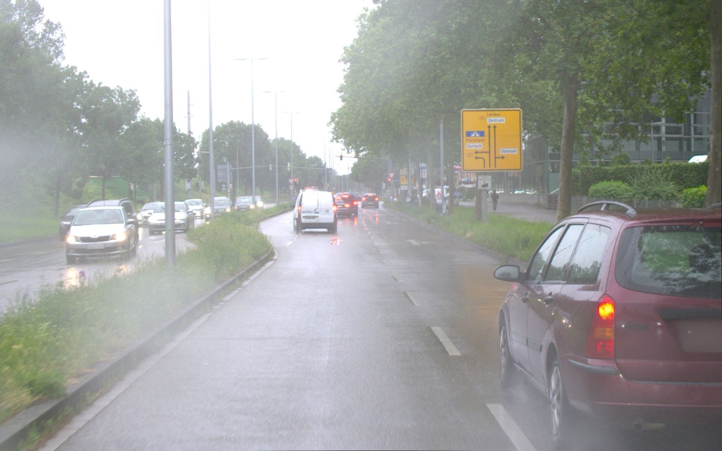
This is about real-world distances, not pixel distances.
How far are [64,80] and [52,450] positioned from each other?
56255 millimetres

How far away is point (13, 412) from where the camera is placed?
8017mm

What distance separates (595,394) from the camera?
6608 mm

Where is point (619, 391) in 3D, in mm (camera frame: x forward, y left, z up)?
(6540, -1326, -862)

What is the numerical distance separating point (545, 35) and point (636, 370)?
1233 inches

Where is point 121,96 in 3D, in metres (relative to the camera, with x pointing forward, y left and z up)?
(77.50, 14.29, 7.46)

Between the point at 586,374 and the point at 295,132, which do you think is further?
the point at 295,132

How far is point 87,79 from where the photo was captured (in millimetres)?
75503

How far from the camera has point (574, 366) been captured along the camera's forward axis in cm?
690

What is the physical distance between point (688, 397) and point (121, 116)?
70.7 metres

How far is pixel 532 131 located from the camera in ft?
180

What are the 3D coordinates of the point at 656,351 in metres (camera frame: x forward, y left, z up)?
(6.55, -1.51, -0.66)

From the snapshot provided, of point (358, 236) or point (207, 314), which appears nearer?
point (207, 314)

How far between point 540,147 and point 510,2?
21353mm

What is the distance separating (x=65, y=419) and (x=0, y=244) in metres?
39.9

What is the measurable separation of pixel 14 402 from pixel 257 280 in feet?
49.5

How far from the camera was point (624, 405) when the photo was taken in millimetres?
6558

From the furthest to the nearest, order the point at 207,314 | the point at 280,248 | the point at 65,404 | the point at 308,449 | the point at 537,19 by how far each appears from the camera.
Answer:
the point at 537,19
the point at 280,248
the point at 207,314
the point at 65,404
the point at 308,449

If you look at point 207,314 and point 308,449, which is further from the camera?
point 207,314

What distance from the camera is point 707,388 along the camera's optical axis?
258 inches

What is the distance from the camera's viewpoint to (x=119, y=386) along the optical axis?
33.7ft

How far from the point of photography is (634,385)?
6.54m

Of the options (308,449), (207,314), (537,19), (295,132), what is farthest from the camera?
(295,132)
